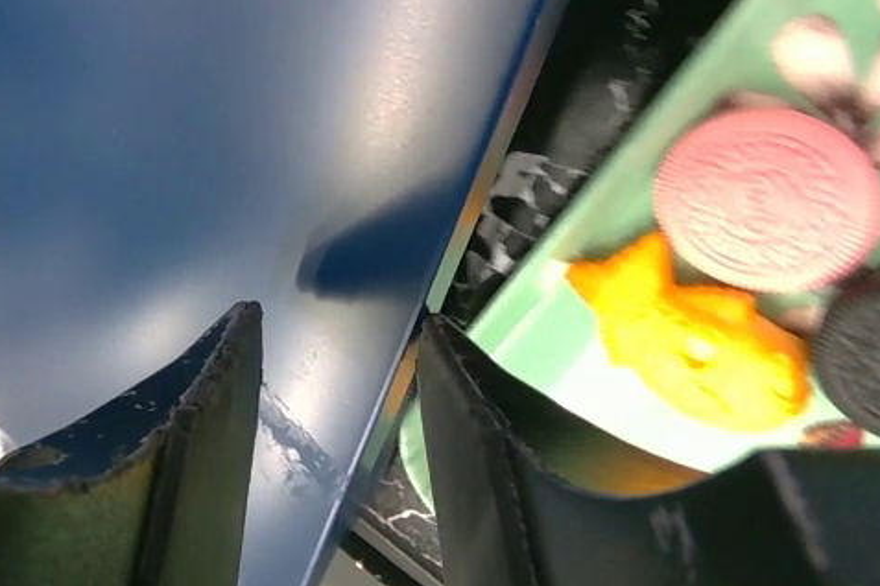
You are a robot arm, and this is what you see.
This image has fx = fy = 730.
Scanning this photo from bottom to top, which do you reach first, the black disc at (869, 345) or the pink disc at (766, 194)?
the black disc
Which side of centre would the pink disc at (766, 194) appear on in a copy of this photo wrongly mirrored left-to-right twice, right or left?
right
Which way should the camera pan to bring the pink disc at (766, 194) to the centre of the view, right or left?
right
